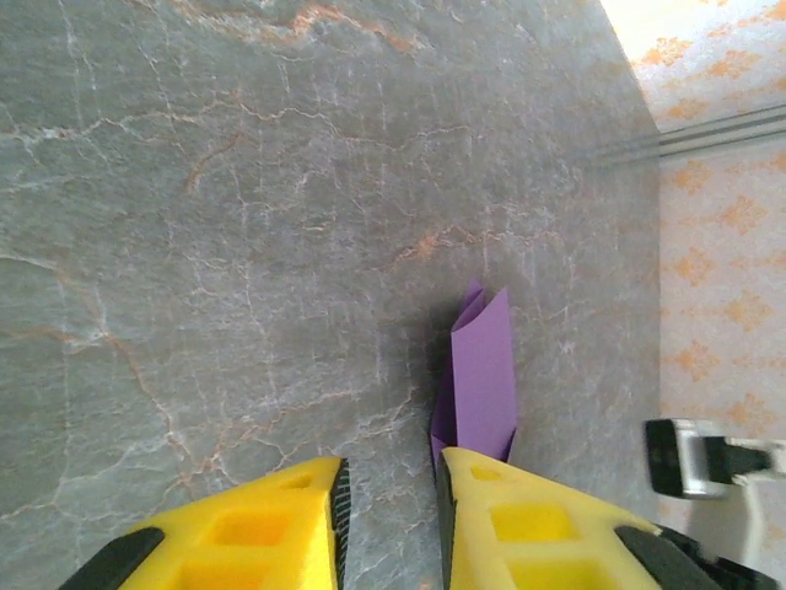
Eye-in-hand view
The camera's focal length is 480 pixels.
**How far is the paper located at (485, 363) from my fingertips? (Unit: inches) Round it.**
The gap is 7in.

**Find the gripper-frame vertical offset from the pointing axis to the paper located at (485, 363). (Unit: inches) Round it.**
It's 3in down in the gripper's frame.

